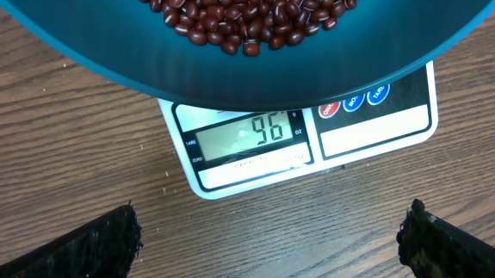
**nearest to the jaws — the scale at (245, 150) or the blue scoop?**
scale

